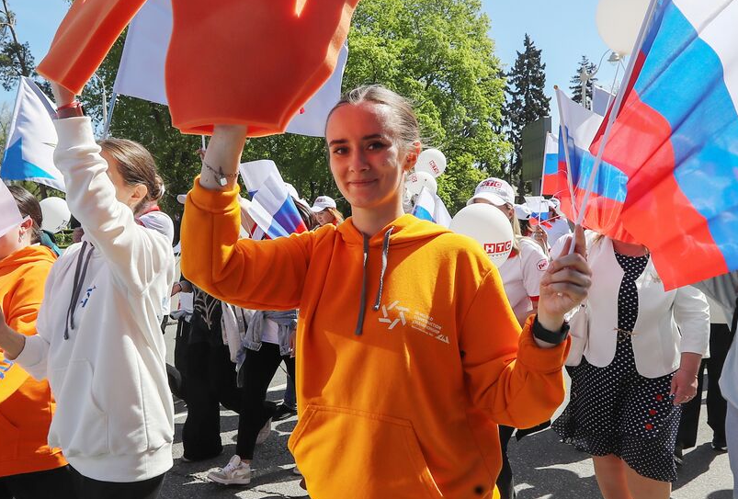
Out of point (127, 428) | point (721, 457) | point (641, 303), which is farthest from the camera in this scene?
point (721, 457)

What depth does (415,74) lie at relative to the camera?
33.2 meters

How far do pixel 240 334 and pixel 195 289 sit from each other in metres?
0.69

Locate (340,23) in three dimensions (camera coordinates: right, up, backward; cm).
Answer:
(-6, 51, -166)

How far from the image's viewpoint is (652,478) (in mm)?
3410

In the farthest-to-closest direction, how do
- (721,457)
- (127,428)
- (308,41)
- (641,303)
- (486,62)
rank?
1. (486,62)
2. (721,457)
3. (641,303)
4. (127,428)
5. (308,41)

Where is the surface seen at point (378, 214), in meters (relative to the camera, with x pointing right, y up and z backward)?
(0.03, 0.09, -1.96)

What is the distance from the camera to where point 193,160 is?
3007 cm

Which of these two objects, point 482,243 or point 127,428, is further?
point 482,243

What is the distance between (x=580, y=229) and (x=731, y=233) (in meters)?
0.35

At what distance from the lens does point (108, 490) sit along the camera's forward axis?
7.39ft

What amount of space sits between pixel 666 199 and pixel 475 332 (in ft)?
1.85

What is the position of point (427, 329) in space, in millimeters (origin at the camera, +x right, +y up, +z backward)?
(147, -199, -1782)

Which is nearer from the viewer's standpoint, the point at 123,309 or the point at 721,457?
the point at 123,309

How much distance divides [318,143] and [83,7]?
28335mm

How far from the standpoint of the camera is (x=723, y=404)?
559 centimetres

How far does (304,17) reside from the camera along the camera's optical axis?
5.33 feet

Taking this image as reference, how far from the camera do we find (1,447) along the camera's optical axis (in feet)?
8.57

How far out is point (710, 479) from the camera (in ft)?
16.5

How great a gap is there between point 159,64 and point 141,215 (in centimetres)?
90

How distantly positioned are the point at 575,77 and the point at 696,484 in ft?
255

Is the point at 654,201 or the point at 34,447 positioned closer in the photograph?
the point at 654,201

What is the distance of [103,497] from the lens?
2246mm
